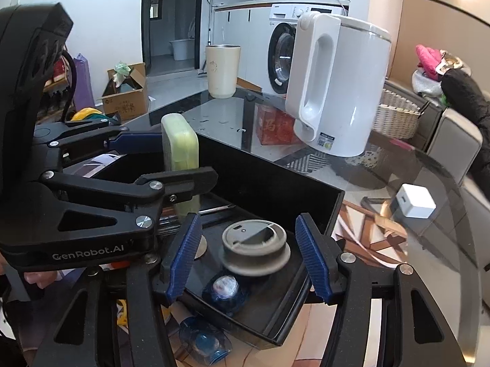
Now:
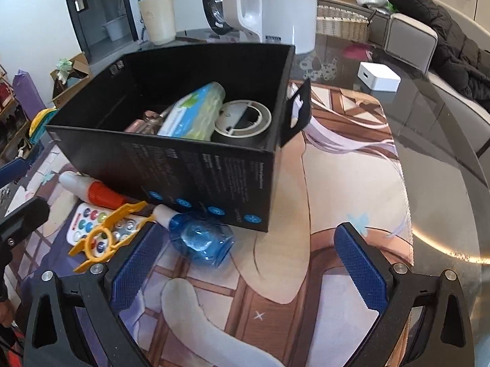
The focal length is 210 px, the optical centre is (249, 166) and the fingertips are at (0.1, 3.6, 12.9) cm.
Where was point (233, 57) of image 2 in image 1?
[284, 184]
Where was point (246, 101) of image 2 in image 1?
[269, 222]
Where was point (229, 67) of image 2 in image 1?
[275, 190]
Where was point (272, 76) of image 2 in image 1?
[313, 212]
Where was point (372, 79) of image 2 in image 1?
[408, 206]
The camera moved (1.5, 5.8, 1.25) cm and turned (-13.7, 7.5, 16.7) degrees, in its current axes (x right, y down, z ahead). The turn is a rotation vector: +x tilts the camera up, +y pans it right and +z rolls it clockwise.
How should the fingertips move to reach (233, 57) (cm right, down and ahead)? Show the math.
In image 1: (284, 184)
Lens distortion: too large to triangulate
Depth: about 15.6 cm
Right of the camera: about -1.3 cm
Down from the camera: about -9.1 cm
Offset = (right, down, depth) - fingertips = (-1.3, -9.1, 15.6) - (0.1, 3.6, 12.9) = (-1.4, -12.7, 2.7) cm
Is that point where the fingertips would close? no
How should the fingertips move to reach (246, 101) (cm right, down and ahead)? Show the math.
In image 1: (269, 222)
Lens distortion: small
Corrected for the turn = (269, 222) rotated by (13.7, -7.5, -16.7) degrees = (249, 167)
Parallax in y = 167 - 101 = 66 px
Pixels from centre = 167 - 166 = 1 px
Depth = (focal length * move down - pixels from centre * move ahead) / parallax = (210 * 5.8 - 1 * 1.25) / 66 = (1218 - 1.25) / 66 = 1216.75 / 66 = 18.4 cm
Right of the camera: about -0.3 cm
Down from the camera: about -6.0 cm
Offset = (right, down, depth) - fingertips = (-0.3, -6.0, 18.4) - (0.1, 3.6, 12.9) = (-0.4, -9.6, 5.5) cm
Is that point where the fingertips would close? no
